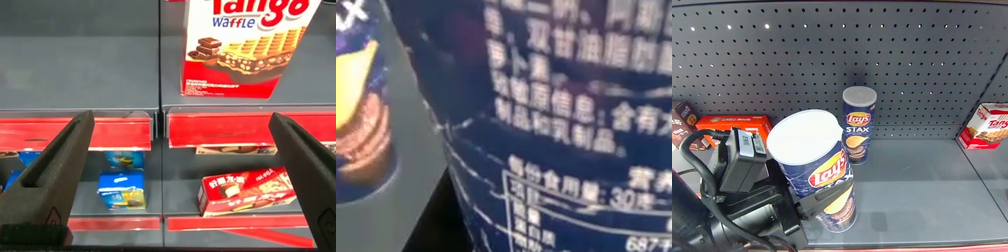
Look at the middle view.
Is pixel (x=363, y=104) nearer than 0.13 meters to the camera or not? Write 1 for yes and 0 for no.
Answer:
0
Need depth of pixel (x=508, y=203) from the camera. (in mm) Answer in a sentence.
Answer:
The distance between the lens and pixel (x=508, y=203) is 56 millimeters.
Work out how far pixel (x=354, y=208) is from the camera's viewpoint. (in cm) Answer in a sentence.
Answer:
Looking through the camera, pixel (x=354, y=208) is about 31.9 centimeters away.
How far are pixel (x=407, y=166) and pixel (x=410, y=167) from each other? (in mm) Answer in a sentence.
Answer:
Pixel (x=407, y=166) and pixel (x=410, y=167) are 3 millimeters apart.
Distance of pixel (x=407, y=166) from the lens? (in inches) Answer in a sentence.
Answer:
Seen from the camera, pixel (x=407, y=166) lies at a depth of 13.7 inches.
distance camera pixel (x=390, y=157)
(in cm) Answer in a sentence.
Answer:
The camera sees pixel (x=390, y=157) at a depth of 33.3 centimeters.
